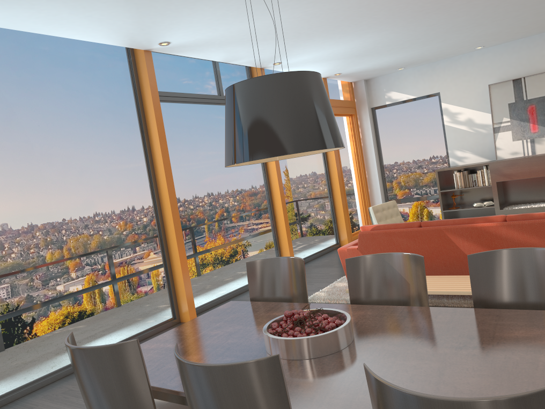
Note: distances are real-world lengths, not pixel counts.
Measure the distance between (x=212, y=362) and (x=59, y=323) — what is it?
9.24ft

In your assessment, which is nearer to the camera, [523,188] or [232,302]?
[232,302]

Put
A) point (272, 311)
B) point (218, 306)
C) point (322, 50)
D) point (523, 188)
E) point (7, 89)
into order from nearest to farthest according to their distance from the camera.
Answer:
point (272, 311) < point (7, 89) < point (218, 306) < point (322, 50) < point (523, 188)

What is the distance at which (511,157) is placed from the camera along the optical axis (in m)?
8.09

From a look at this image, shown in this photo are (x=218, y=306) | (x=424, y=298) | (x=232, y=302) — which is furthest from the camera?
(x=218, y=306)

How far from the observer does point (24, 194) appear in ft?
14.1

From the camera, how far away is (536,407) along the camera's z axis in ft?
3.47

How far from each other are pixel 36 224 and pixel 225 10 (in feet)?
8.72

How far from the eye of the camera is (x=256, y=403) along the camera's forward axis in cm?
151

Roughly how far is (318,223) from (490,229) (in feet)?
14.4

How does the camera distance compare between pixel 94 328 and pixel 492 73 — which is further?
pixel 492 73

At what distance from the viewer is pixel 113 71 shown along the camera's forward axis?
520cm

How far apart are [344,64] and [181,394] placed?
22.4 ft

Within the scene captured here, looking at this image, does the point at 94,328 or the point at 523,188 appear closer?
the point at 94,328

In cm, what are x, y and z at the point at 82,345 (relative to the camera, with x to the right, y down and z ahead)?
(-184, 136, 461)

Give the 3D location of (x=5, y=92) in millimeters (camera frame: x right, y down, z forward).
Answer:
(-2384, -1004, 4238)

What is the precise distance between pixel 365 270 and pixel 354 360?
93 cm

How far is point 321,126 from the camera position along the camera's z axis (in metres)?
2.01

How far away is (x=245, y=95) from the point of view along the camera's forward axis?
6.60 feet

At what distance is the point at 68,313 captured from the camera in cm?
452

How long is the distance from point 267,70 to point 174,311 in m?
4.12

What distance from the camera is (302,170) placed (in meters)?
8.20

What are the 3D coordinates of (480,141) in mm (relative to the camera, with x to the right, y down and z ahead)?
(3794, -1151, 8676)
